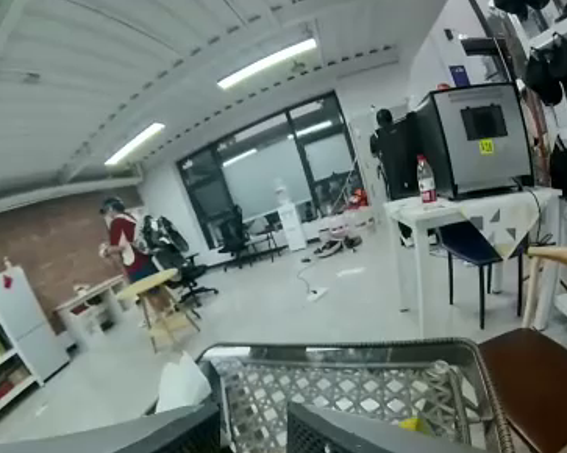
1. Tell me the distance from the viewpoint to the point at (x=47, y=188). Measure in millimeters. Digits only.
2699
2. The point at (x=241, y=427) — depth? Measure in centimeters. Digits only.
28.6
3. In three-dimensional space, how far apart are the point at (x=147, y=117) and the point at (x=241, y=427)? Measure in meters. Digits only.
4.082
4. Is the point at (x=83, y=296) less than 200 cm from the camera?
No.
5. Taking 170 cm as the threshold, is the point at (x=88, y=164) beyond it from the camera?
Yes.
